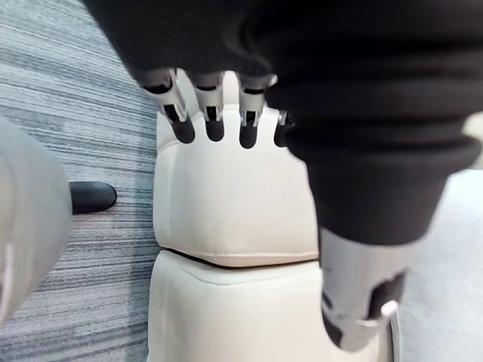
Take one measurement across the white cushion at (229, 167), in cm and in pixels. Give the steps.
True span ≈ 19.8 cm
Edge pixels: (224, 109), (239, 265)
Span in pixels = √((239 − 224)² + (265 − 109)²) = 157 px
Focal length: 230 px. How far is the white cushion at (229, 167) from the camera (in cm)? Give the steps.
Distance = focal length × true span ÷ span in pixels = 230 × 19.8 ÷ 157 = 29.0 cm
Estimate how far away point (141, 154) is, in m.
0.588
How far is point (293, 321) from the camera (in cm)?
28.9
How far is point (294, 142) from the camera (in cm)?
6.0
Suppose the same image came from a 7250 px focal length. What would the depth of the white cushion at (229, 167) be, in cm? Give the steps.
Distance = focal length × true span ÷ span in pixels = 7250 × 19.8 ÷ 157 = 914.3 cm
